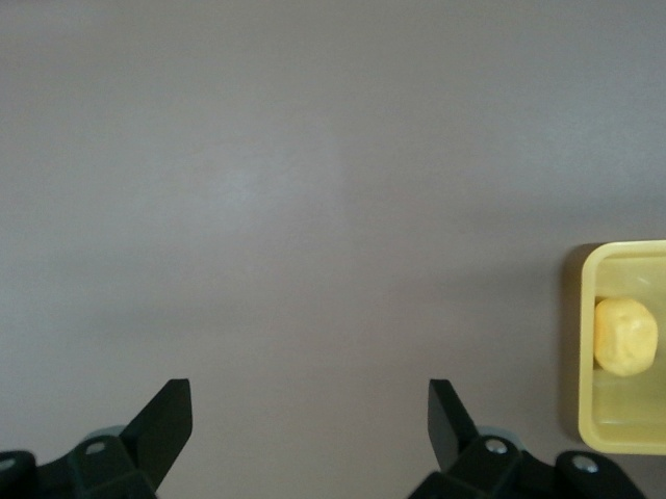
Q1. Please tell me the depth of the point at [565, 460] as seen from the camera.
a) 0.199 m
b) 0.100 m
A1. b)

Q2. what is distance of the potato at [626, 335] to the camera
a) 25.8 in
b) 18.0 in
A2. b)

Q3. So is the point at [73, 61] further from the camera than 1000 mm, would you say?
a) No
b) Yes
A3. a)

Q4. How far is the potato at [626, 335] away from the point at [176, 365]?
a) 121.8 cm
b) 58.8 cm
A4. b)

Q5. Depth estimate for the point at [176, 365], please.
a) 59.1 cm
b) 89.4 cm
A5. a)

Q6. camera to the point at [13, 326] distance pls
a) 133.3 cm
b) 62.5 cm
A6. b)

